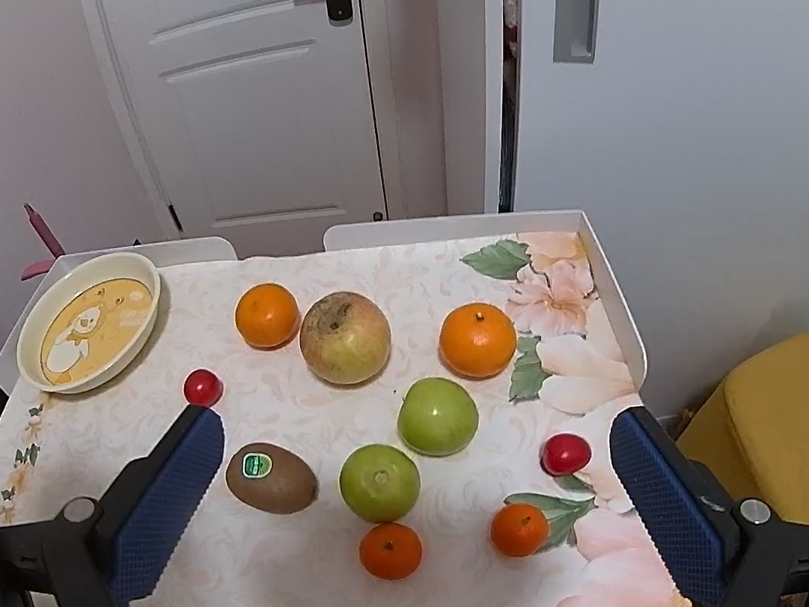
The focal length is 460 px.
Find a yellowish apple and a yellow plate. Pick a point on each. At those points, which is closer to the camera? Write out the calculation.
Yellowish apple: pixel (346, 337), depth ≈ 32.9 cm
Yellow plate: pixel (87, 322), depth ≈ 42.7 cm
Comparison: 32.9 < 42.7
Answer: yellowish apple
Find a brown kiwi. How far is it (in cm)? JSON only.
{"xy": [271, 478], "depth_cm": 27.4}
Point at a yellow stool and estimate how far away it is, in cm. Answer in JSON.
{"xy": [795, 429], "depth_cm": 56.3}
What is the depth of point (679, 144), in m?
0.48
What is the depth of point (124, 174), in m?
1.22
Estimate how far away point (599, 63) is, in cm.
41.1
